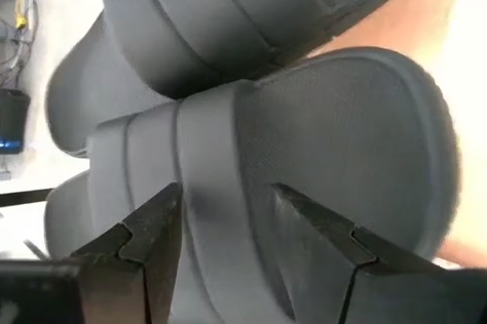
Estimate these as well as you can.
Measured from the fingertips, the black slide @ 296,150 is 29 mm away.
